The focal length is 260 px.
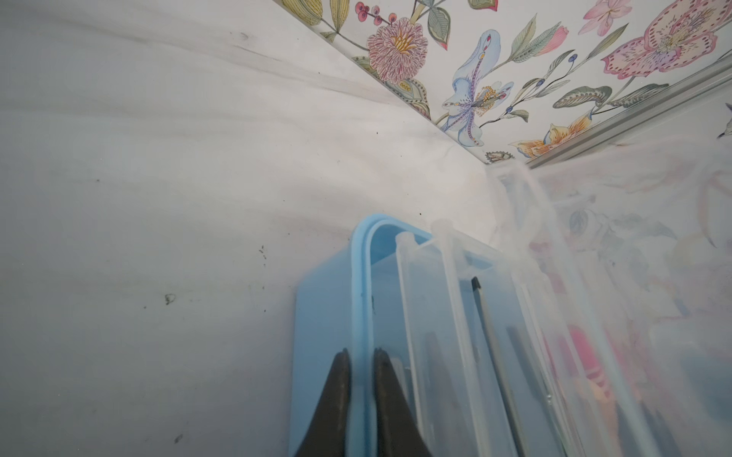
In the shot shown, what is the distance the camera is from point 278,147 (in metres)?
0.19

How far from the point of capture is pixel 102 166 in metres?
0.12

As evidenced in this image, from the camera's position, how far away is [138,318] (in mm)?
108

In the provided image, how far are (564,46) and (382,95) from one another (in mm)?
296

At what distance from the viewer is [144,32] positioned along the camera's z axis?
158 millimetres

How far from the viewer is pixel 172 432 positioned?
0.10 metres

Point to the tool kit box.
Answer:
[325, 317]

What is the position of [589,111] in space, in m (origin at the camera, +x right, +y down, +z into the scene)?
(0.454, -0.207, 0.510)

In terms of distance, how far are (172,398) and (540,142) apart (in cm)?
71.1

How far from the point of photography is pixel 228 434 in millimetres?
113

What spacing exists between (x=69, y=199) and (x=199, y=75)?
0.346ft

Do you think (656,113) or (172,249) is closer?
(172,249)

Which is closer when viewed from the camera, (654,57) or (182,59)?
(182,59)

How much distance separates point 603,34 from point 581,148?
25.4cm

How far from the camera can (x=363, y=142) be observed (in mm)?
270

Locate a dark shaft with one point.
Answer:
[490, 336]

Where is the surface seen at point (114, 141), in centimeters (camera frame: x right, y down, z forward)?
(-12.2, -3.7, 12.6)

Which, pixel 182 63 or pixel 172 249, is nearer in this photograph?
pixel 172 249

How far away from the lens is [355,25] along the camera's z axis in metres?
0.33
